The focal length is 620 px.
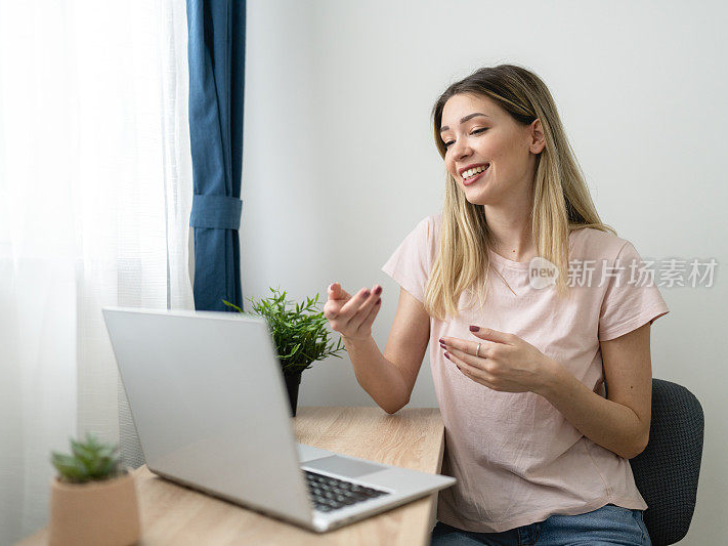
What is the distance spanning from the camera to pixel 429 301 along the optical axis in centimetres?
130

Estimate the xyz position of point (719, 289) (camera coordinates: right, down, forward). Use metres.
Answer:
(0.91, 0.04, 1.62)

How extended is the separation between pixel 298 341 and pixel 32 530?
60cm

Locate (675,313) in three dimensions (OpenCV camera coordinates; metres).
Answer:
(0.81, 0.11, 1.64)

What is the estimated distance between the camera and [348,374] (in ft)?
5.58

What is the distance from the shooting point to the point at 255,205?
5.64 ft

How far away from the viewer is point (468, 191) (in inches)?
49.9

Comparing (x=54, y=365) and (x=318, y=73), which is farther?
(x=318, y=73)

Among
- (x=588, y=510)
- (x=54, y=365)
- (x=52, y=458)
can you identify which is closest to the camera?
(x=52, y=458)

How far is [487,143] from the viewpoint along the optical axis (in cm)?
123

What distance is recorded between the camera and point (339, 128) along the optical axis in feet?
5.56

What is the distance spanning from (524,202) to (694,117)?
624mm

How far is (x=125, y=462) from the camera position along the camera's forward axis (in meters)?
1.10

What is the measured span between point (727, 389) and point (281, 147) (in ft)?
4.37

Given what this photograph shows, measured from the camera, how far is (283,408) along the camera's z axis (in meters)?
0.62

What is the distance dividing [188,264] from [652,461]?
1.05 m

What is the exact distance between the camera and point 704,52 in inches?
62.5

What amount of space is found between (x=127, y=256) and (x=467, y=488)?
30.2 inches

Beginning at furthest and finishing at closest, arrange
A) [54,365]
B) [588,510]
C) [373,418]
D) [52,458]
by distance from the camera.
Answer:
[373,418] > [588,510] > [54,365] > [52,458]

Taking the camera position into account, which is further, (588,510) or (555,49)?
(555,49)

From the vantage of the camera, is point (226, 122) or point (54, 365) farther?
point (226, 122)

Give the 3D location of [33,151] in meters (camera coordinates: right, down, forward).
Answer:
(-0.46, -0.17, 0.85)

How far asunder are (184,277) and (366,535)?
2.54 ft
